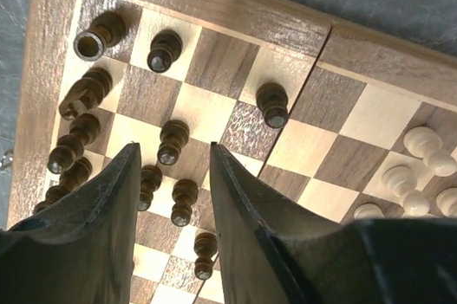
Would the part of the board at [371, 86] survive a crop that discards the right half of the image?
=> no
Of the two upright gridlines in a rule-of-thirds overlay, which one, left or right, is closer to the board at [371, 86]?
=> right
